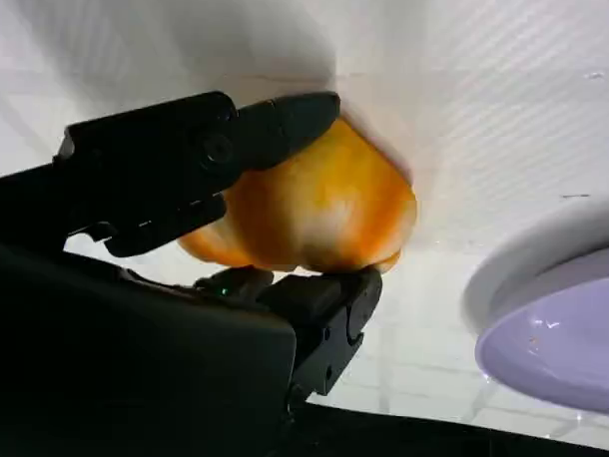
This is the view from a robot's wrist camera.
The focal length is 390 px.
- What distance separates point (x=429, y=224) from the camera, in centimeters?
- 17.9 cm.
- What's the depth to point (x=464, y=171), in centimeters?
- 14.9 cm.
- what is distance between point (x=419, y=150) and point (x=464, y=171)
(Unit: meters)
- 0.020 m.
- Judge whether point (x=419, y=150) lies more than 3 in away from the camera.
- Yes.
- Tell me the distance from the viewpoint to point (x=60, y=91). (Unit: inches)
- 6.3 in.
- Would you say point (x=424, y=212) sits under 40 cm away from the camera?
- Yes.
